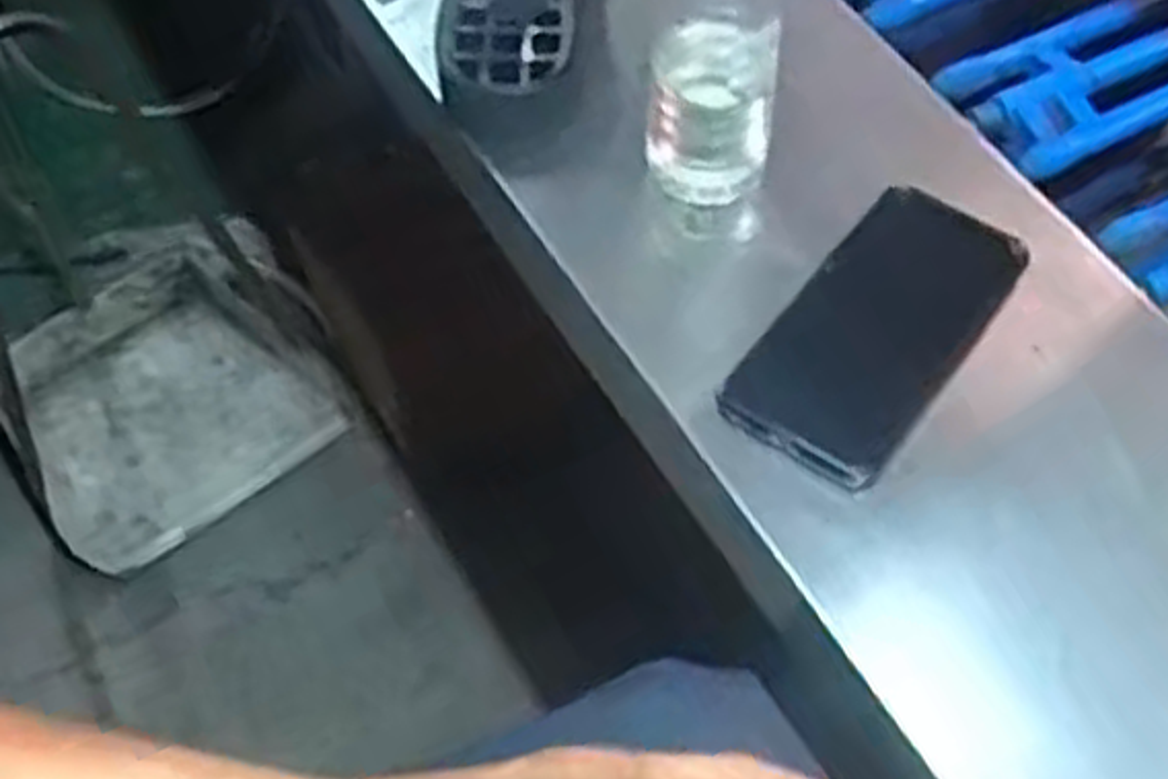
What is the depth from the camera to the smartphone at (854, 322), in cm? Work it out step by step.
Edge pixels: (963, 211), (783, 454)
Actual span across the line of sight ~ 13.9 cm
Span in the image = sqrt((963 - 783)**2 + (454 - 211)**2) = 302 px
Focal length ~ 1360 px
Depth = focal length * actual span / span in the image = 1360 * 13.9 / 302 = 62.6 cm
